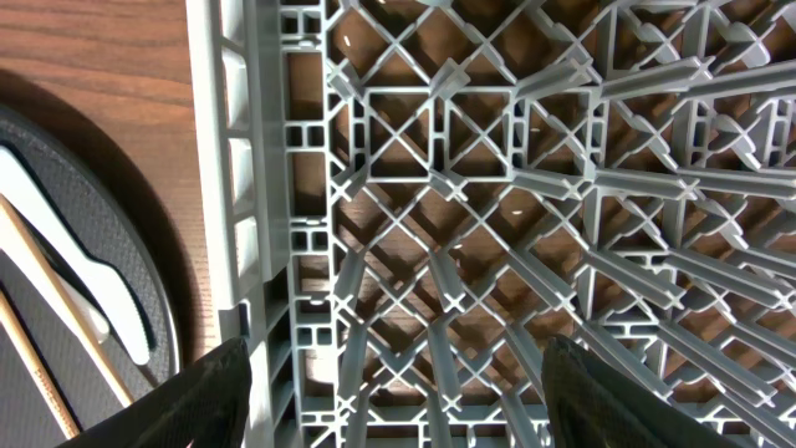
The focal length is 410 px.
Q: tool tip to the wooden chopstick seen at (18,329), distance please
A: I'd put it at 335 millimeters.
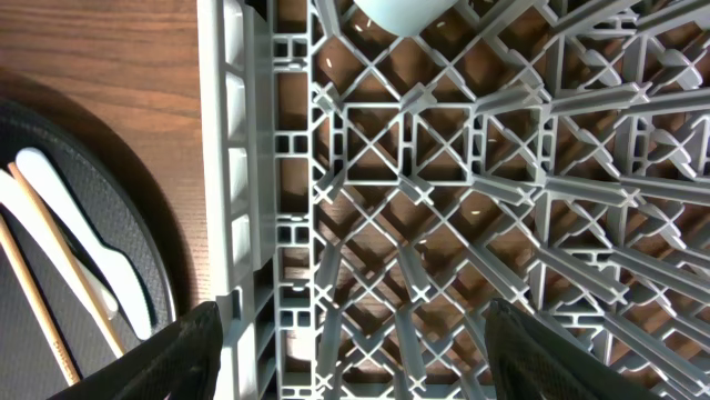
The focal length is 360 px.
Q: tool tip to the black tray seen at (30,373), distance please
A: I'd put it at 366 millimeters.
